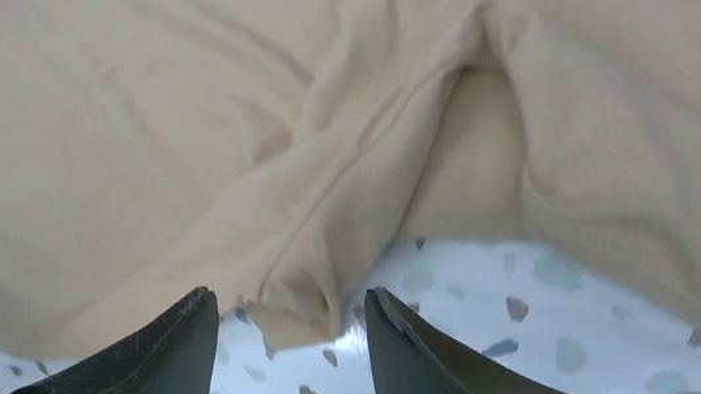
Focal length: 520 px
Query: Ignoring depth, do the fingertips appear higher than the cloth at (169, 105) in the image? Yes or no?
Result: no
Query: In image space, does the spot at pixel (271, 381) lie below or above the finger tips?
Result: below
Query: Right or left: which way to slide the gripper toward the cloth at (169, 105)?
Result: left
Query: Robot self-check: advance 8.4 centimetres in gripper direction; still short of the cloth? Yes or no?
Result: yes
